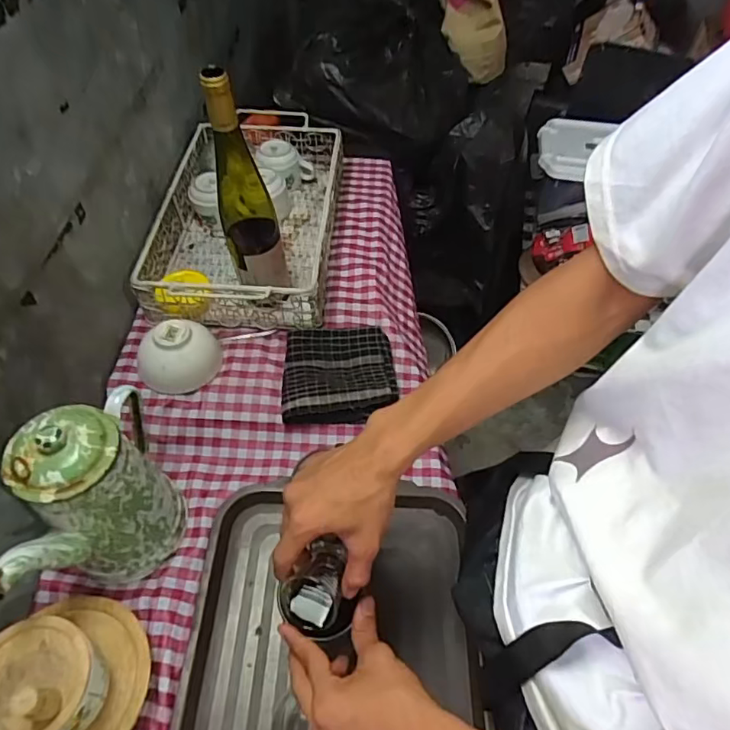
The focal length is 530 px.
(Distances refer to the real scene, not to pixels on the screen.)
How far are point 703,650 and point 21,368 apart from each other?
1.945 feet

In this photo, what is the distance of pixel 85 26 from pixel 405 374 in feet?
1.841

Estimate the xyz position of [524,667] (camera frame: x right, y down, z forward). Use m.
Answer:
(0.112, 0.213, 0.378)

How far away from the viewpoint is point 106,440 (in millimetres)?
482

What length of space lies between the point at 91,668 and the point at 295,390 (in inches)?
14.08

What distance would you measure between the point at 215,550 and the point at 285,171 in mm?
611

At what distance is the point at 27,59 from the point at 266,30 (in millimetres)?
717

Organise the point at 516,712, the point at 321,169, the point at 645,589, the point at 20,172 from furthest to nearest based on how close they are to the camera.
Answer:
the point at 321,169 → the point at 20,172 → the point at 516,712 → the point at 645,589

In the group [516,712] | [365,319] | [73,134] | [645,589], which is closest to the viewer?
[645,589]

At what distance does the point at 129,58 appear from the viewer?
0.700m

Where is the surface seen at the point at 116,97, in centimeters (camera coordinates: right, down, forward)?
(-31.5, -33.9, 67.9)

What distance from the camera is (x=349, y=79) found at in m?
0.954

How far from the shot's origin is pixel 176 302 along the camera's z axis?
2.370 ft

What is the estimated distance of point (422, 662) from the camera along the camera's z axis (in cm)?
66.2

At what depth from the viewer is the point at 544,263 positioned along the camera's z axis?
1289 millimetres

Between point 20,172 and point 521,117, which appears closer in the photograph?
point 20,172

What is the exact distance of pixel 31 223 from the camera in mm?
533

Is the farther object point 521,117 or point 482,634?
point 521,117

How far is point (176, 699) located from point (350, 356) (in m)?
0.427

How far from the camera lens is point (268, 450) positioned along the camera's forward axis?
2.267 feet

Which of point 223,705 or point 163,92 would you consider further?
point 163,92

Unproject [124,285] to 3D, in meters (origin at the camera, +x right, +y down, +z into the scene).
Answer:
(-0.327, -0.108, 0.729)

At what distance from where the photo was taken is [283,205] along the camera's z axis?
920 mm
